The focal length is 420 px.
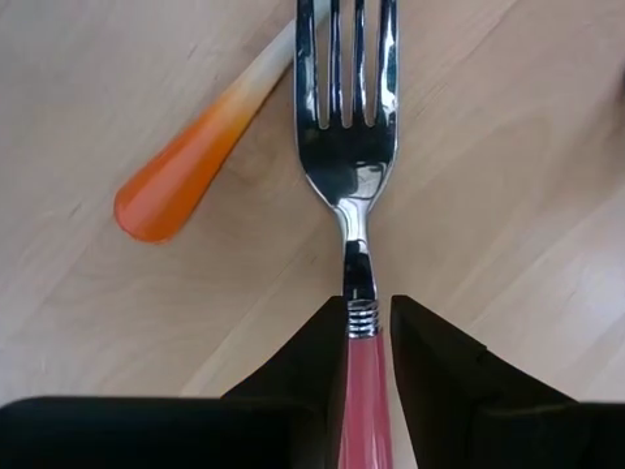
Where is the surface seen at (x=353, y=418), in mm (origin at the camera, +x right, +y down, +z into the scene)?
(12, 55, 124)

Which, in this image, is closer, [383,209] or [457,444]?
[457,444]

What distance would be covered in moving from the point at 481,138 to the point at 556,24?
0.035m

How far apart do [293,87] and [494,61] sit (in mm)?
54

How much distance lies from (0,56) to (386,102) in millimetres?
95

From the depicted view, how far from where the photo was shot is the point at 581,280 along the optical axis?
0.128 m

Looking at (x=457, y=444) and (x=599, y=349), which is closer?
(x=457, y=444)

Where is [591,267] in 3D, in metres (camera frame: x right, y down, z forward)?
(0.087, 0.010, 0.127)

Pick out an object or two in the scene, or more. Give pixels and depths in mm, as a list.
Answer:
- pink-handled fork (350, 117): 107 mm
- orange handle (189, 170): 111 mm

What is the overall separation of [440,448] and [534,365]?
0.084m

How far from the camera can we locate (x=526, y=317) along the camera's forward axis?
0.131m

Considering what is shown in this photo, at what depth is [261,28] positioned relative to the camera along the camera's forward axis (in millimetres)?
106

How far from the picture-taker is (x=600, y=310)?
13.1 centimetres

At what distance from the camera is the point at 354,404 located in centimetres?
12.2

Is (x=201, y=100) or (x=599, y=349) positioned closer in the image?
(x=201, y=100)

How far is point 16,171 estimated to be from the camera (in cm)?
11.2

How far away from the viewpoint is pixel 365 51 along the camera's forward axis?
107 millimetres

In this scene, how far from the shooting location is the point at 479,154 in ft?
0.383
